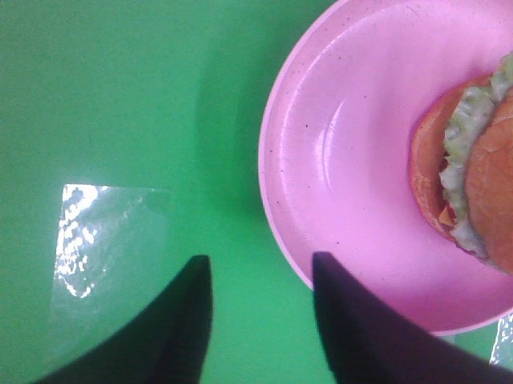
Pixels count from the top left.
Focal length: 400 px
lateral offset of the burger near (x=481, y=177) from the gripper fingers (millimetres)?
105 millimetres right
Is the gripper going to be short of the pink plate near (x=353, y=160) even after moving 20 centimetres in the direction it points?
nope
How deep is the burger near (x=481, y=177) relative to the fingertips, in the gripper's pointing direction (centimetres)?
~7 centimetres
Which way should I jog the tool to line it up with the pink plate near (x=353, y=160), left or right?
right
